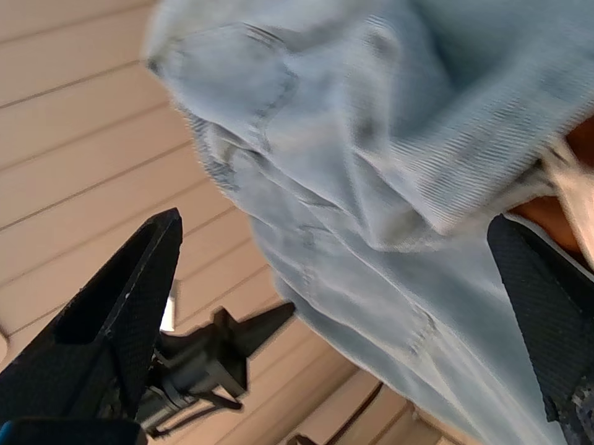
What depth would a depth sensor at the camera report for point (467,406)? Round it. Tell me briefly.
Looks like 36 cm.
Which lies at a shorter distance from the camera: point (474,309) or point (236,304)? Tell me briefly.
Point (474,309), by the look of it.
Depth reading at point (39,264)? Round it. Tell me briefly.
91 cm, roughly.
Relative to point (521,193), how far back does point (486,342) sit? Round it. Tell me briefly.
It's 7 cm farther away.
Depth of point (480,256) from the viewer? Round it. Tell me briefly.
About 26 cm from the camera.
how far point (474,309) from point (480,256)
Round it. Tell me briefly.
The distance is about 5 cm.
